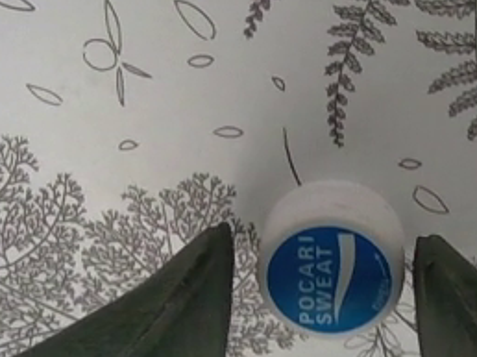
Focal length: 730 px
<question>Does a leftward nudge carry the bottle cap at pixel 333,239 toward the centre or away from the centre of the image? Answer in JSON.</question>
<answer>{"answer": "toward the centre"}</answer>
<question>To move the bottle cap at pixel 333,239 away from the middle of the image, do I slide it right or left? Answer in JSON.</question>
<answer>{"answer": "right"}</answer>
